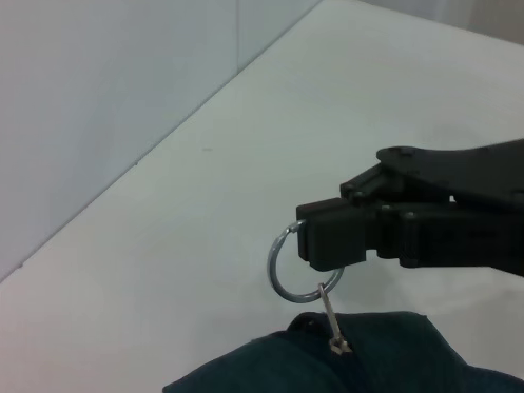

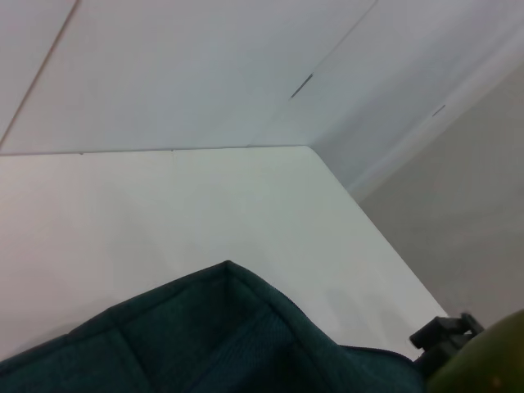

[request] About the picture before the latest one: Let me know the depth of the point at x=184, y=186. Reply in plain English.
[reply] That's 53.4 centimeters.
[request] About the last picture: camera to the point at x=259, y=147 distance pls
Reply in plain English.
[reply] Roughly 77.4 centimeters.
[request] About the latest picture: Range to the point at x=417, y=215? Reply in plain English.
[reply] About 149.4 centimeters.
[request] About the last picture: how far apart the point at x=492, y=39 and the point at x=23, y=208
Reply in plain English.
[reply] It's about 93.0 centimeters.
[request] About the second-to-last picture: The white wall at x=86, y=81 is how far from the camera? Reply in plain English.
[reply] Depth: 44.9 centimeters.
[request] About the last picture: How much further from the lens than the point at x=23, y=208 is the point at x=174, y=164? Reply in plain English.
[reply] It's 18.0 centimeters farther away.
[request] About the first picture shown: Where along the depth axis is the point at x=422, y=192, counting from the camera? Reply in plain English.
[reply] 27.8 centimeters, roughly.
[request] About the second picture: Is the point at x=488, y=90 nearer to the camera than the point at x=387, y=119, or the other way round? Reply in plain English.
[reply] The point at x=387, y=119, I think.
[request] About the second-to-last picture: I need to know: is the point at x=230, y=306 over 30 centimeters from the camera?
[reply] Yes
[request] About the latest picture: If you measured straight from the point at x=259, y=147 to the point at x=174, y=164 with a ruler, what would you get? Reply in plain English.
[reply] They're about 20.7 centimeters apart.
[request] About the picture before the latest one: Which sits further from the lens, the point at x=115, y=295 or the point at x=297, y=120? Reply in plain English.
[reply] The point at x=297, y=120, it's more distant.
